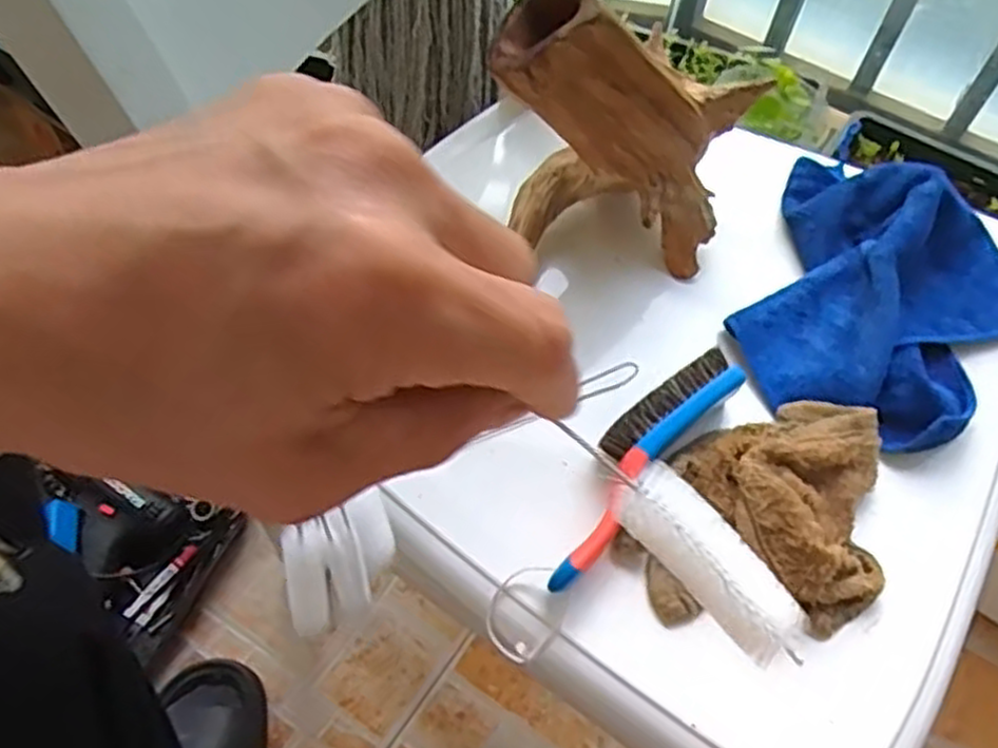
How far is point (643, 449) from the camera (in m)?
0.407
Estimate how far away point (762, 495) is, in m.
0.390
